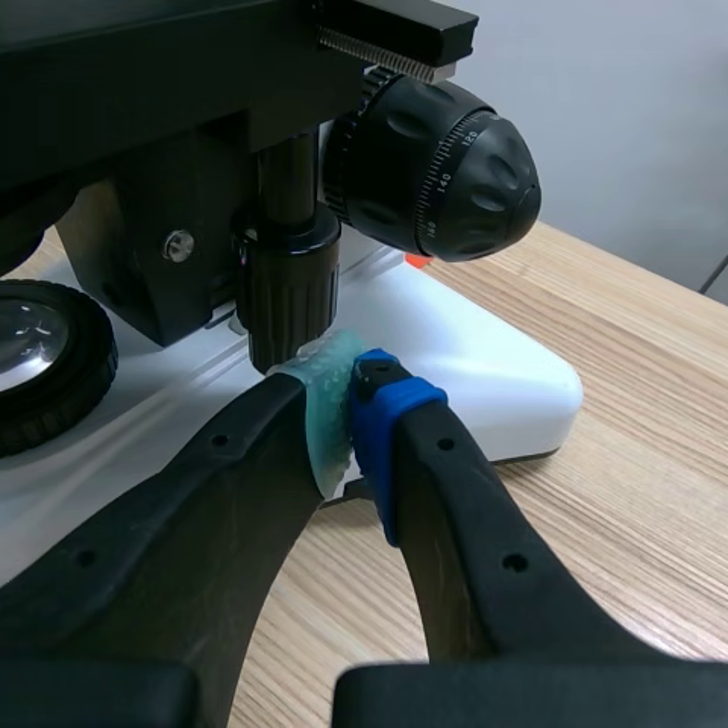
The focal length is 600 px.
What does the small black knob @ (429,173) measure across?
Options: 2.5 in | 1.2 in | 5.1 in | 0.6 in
2.5 in
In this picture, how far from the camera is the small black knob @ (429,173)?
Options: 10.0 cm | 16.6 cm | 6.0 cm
16.6 cm
